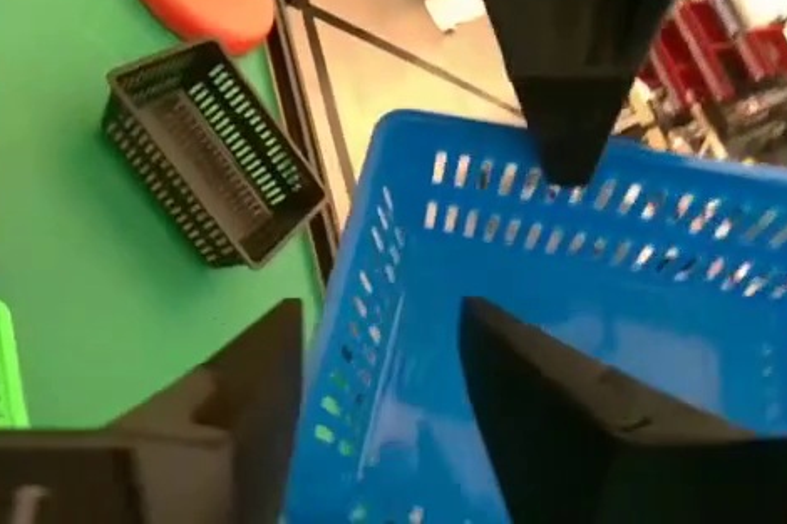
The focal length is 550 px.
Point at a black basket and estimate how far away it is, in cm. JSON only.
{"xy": [195, 131], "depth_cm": 43.1}
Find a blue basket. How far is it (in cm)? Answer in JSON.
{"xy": [678, 265], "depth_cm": 17.8}
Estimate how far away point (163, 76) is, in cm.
39.2
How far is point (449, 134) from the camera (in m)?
0.162
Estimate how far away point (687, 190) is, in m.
0.159
